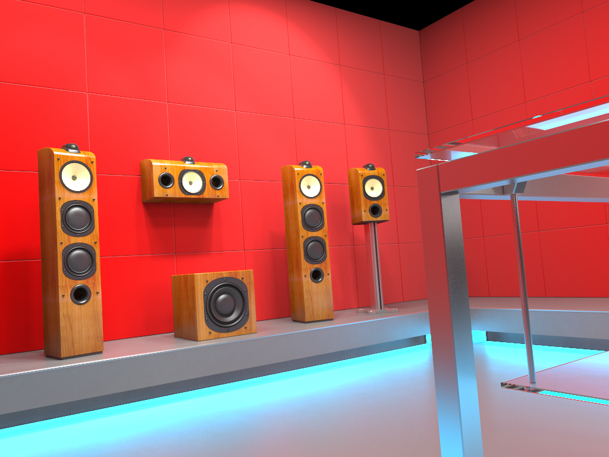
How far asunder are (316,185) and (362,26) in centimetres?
189

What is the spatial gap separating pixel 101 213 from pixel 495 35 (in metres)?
3.34

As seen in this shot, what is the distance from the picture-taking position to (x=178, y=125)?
138 inches

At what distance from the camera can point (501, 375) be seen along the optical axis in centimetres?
262

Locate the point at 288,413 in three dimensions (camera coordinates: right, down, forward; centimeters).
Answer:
(-7, 77, 219)

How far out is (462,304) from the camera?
44 centimetres

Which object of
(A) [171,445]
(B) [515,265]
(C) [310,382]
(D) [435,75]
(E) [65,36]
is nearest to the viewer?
(A) [171,445]

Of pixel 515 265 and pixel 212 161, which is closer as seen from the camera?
pixel 212 161

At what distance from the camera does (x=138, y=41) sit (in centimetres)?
342

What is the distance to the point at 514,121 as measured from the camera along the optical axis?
4169 millimetres

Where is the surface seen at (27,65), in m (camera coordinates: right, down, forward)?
(-1.59, -0.94, 3.03)

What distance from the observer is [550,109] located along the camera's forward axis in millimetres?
3923

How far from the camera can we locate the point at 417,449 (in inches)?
65.8

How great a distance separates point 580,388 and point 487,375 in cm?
238

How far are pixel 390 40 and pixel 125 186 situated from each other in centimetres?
279

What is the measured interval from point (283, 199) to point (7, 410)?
2.02 m

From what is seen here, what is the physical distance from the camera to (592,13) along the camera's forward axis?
366 centimetres

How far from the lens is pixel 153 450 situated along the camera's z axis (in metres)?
1.85

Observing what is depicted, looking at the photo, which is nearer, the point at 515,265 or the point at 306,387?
the point at 306,387

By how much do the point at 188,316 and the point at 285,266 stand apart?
112 cm

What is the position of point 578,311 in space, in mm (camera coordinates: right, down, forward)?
(1540, 467, 2966)

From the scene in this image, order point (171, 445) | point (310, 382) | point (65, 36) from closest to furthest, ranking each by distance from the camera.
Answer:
point (171, 445)
point (310, 382)
point (65, 36)

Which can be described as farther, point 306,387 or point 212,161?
point 212,161
